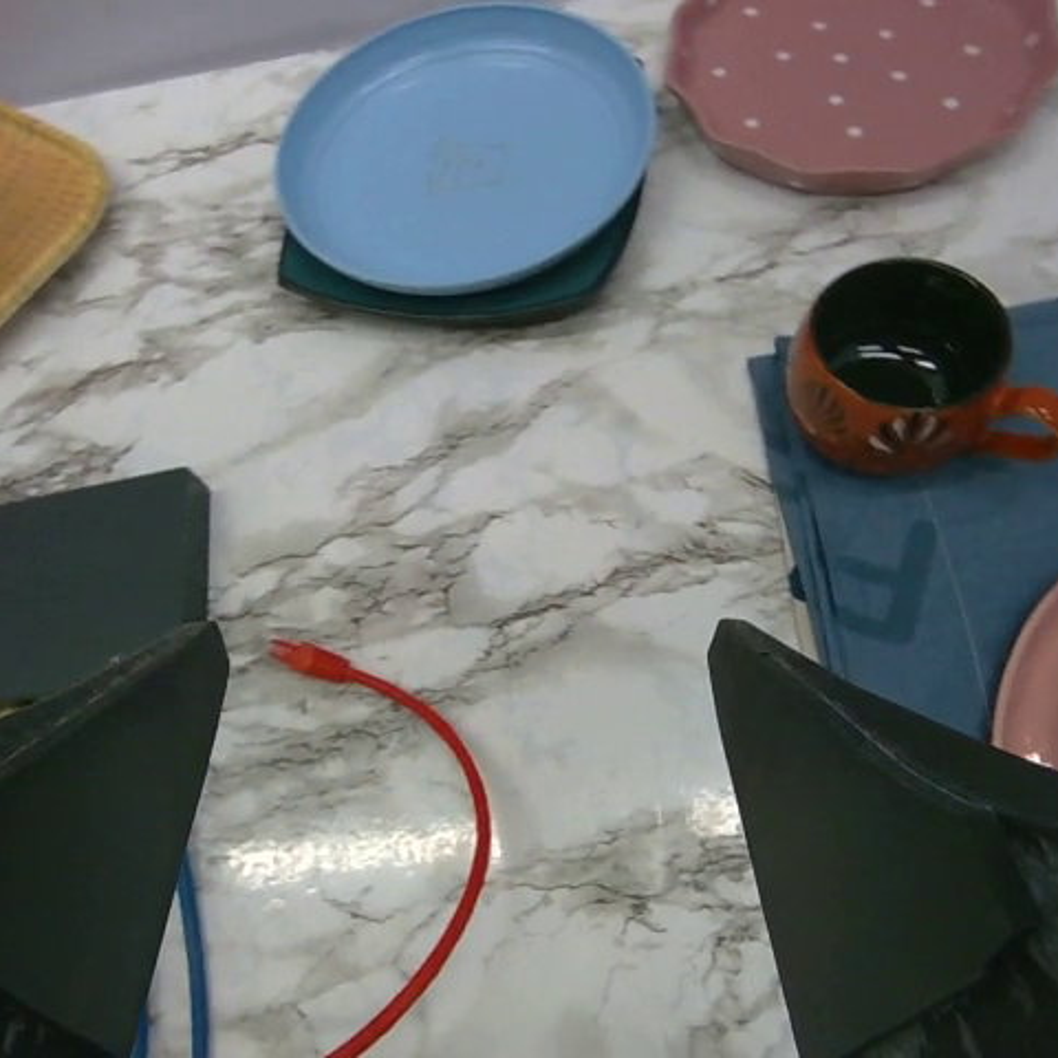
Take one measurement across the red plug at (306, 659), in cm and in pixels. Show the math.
Physical size ~ 3.8 cm
Opposite edges: (272, 645), (351, 677)
Size in the image = sqrt((351 - 272)**2 + (677 - 645)**2) = 85 px
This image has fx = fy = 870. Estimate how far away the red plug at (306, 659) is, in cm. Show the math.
Distance = focal length * physical size / size in the image = 870 * 3.8 / 85 = 38.9 cm
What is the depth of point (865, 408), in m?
0.320
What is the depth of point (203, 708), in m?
0.138
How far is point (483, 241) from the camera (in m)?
0.439
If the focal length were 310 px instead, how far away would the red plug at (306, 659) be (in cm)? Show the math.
Distance = focal length * physical size / size in the image = 310 * 3.8 / 85 = 13.9 cm
